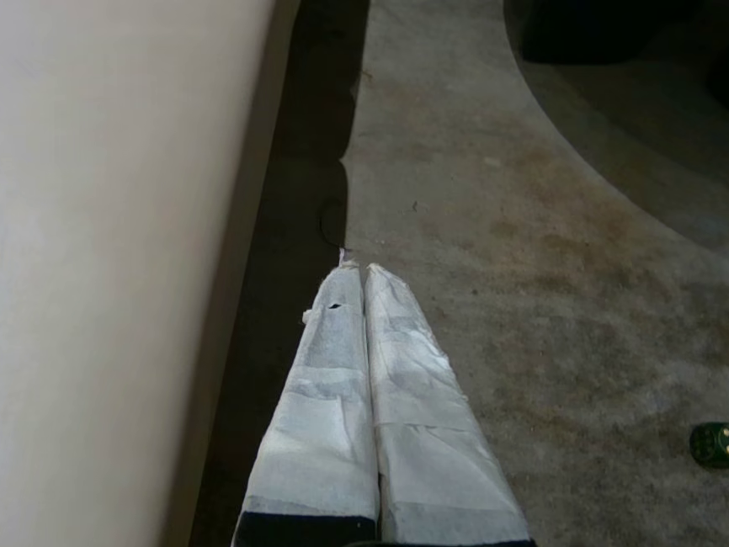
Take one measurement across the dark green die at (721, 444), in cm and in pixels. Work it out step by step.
Real size ≈ 5.9 cm
Edge pixels: (721, 422), (721, 468)
Size in the image = 468 - 422 = 46 px
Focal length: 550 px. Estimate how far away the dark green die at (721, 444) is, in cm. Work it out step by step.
Distance from the camera = focal length * real size / size in the image = 550 * 5.9 / 46 = 70.5 cm
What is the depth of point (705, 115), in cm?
101.9
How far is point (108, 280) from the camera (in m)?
0.289
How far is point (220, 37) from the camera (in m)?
0.375
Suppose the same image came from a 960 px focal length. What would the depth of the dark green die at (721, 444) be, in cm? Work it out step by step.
Distance from the camera = focal length * real size / size in the image = 960 * 5.9 / 46 = 123.1 cm
